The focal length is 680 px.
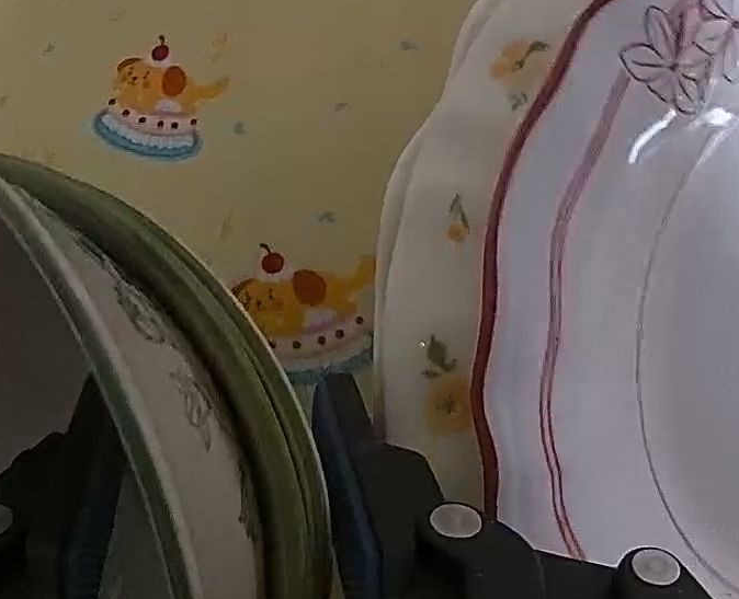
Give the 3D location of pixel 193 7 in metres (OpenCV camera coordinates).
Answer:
(-0.050, -0.087, 0.181)

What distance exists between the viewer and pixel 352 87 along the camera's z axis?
170 mm

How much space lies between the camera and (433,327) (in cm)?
12.0

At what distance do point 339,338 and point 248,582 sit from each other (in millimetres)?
88

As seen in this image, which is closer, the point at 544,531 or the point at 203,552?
the point at 203,552

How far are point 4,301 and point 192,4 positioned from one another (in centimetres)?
11.2

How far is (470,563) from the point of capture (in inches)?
3.01

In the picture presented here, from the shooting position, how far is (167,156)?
0.587ft

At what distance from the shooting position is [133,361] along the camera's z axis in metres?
0.07

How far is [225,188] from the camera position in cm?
17.5

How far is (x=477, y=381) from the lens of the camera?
0.365ft

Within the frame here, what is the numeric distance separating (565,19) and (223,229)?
10.1 centimetres

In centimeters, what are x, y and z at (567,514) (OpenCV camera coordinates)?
(3.5, 3.6, 10.8)

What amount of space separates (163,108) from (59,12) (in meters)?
0.06

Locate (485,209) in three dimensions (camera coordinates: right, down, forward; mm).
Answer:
(21, -15, 118)

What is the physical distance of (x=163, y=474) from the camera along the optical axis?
65mm

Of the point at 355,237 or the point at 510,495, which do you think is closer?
the point at 510,495

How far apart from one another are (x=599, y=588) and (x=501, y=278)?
0.173 ft

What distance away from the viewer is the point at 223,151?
0.576 feet

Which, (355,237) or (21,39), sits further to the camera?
(21,39)

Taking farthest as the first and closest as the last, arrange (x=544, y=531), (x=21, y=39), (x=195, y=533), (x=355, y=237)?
(x=21, y=39) → (x=355, y=237) → (x=544, y=531) → (x=195, y=533)

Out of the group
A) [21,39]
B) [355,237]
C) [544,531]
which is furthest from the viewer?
[21,39]
